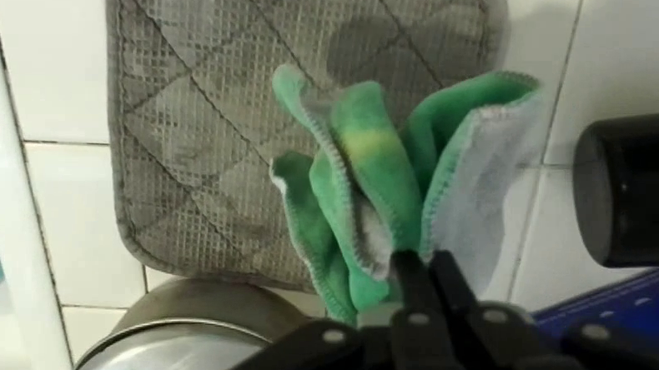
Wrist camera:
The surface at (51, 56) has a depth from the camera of 316 millimeters.
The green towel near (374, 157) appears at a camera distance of 171 millimeters.
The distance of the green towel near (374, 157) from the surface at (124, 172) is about 208 millimeters.
